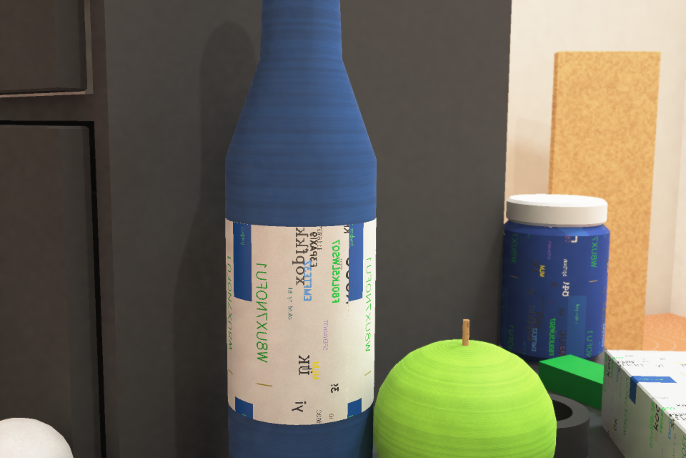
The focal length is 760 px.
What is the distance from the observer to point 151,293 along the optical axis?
0.305 meters

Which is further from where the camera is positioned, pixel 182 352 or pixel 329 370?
pixel 182 352

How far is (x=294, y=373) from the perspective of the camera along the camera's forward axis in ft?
0.933

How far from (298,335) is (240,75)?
11.7 cm

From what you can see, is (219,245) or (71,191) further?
(219,245)

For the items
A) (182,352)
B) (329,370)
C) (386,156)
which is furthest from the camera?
(386,156)

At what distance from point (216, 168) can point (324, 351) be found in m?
0.093

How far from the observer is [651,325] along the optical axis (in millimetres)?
3632

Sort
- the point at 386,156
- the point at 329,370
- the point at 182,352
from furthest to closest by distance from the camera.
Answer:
1. the point at 386,156
2. the point at 182,352
3. the point at 329,370

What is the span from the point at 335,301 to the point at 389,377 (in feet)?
0.136

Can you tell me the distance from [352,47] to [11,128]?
0.162m

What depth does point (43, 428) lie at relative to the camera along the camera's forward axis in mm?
283

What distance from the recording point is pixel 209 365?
33.0 centimetres

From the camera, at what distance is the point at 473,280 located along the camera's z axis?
47.9 cm

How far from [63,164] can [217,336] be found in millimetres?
98

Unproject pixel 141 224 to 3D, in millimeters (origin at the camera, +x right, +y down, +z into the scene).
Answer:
(-79, -2, 298)

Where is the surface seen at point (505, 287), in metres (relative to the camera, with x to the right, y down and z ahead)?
(0.107, 0.038, 0.502)

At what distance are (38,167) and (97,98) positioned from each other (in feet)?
0.129

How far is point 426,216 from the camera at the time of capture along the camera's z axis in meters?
0.436

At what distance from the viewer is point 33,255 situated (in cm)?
31.1

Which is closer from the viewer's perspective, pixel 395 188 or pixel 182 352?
pixel 182 352

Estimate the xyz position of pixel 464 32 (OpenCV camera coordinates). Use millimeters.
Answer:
(71, -114, 445)

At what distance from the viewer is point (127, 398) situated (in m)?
0.301
